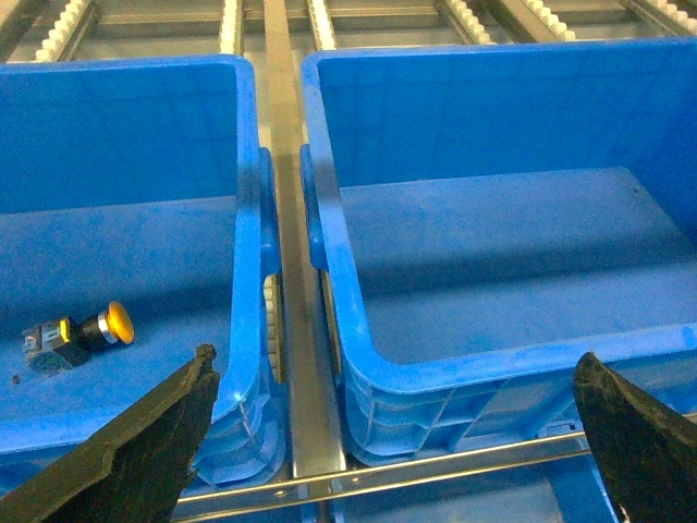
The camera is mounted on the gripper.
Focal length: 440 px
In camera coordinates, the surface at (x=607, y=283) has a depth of 451 millimeters.
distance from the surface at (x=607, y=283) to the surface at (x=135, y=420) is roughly 480 millimeters
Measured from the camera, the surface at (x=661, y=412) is 80 millimeters away.
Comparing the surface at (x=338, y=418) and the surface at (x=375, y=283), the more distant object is the surface at (x=375, y=283).
